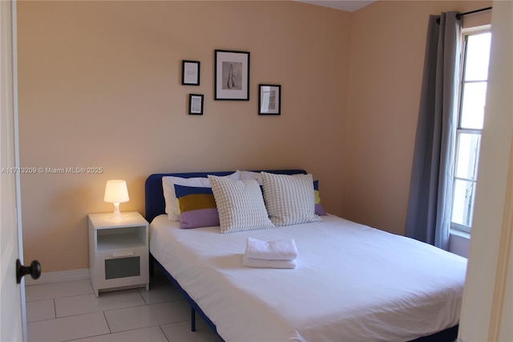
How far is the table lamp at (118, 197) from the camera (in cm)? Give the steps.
Edges: (115, 179), (115, 219)
True size ≈ 32.2 cm
Size in the image = 219 − 179 = 40 px
Focal length ≈ 440 px
Distance = focal length × true size ÷ size in the image = 440 × 32.2 ÷ 40 = 354.2 cm
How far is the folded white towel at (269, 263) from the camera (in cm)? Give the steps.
Edges: (242, 261), (296, 266)
True size ≈ 32.0 cm
Size in the image = √((296 − 242)² + (266 − 261)²) = 54 px
Distance = focal length × true size ÷ size in the image = 440 × 32.0 ÷ 54 = 260.7 cm
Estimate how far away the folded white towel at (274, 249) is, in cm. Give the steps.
Edges: (245, 248), (297, 250)
True size ≈ 30.9 cm
Size in the image = √((297 − 245)² + (250 − 248)²) = 52 px
Distance = focal length × true size ÷ size in the image = 440 × 30.9 ÷ 52 = 261.5 cm
